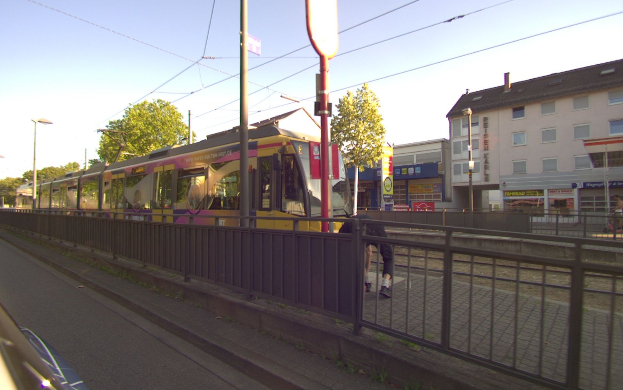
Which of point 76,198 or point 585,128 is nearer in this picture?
point 76,198

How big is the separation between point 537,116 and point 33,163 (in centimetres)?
3896

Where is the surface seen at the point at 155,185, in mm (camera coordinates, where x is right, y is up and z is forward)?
(-5347, 292, 11479)

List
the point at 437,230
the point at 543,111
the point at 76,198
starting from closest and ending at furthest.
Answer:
the point at 437,230 < the point at 76,198 < the point at 543,111

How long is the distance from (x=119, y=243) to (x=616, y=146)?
78.8ft

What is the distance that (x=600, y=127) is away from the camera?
28632 millimetres

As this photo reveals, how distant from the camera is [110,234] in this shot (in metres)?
6.57

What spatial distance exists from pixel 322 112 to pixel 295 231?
4263 mm

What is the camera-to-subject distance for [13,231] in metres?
14.7

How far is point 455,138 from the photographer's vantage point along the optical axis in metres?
37.1

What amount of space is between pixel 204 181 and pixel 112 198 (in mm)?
7548

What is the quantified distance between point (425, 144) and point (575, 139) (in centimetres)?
1366

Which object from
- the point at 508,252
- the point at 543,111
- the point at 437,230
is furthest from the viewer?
the point at 543,111

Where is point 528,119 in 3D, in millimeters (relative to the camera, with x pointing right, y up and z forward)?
(22115, 7178, 32283)

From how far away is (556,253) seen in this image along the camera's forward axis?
340 inches

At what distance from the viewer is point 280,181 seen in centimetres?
751

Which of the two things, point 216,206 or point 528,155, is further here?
point 528,155

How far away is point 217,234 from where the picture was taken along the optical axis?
8670 millimetres

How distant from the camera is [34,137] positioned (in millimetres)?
12995

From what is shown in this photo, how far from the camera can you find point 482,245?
978 centimetres

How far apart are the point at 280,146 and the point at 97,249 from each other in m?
4.56

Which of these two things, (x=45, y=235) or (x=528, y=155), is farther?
(x=528, y=155)

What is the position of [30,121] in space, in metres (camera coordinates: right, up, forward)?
(-11.03, 2.82, 12.95)
